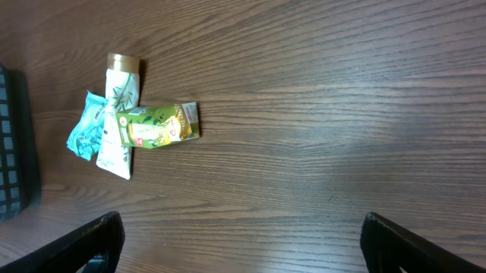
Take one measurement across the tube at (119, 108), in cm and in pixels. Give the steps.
Real size: about 20.6 cm
Edges: (113, 172), (125, 56)
Apparent size = sqrt((125 - 113)^2 + (172 - 56)^2) = 117 px
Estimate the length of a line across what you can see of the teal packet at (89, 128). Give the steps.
Real size: about 11.4 cm
Edges: (78, 155), (103, 98)
Apparent size = sqrt((103 - 78)^2 + (155 - 98)^2) = 62 px
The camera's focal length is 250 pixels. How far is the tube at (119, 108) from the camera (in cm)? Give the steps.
Depth = focal length * real size / apparent size = 250 * 20.6 / 117 = 44.0 cm
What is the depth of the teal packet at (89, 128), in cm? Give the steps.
Depth = focal length * real size / apparent size = 250 * 11.4 / 62 = 46.0 cm
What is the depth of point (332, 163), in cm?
30.0
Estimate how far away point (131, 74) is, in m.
0.406
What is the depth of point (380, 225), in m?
0.082
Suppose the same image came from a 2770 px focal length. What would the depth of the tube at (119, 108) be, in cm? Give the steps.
Depth = focal length * real size / apparent size = 2770 * 20.6 / 117 = 487.7 cm
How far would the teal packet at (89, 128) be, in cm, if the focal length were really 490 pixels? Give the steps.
Depth = focal length * real size / apparent size = 490 * 11.4 / 62 = 90.1 cm
